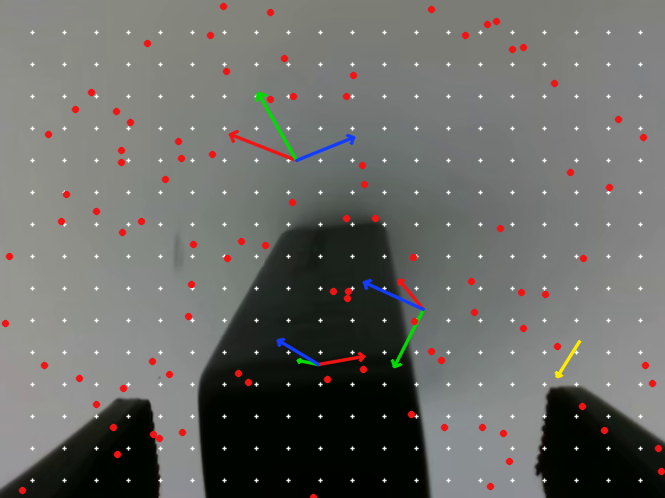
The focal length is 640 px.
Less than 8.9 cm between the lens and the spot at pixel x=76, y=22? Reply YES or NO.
NO
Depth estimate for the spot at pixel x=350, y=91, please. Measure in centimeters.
17.7 cm
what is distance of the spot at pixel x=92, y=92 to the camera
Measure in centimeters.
17.9 cm
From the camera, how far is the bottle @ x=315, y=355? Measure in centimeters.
9.3 cm
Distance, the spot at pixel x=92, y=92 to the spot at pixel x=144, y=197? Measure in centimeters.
3.2 cm
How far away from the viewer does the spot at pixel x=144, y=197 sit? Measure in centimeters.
18.6 cm
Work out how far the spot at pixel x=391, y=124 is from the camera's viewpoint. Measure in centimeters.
17.9 cm
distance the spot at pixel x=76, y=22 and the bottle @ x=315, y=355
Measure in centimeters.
13.0 cm
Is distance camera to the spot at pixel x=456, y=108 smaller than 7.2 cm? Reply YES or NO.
NO
